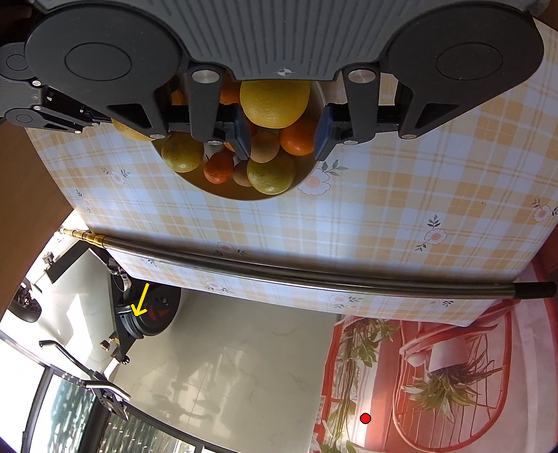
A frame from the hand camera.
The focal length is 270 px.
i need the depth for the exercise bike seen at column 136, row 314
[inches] Maybe 45.3 inches.
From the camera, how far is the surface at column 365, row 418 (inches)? 27.9 inches from the camera.
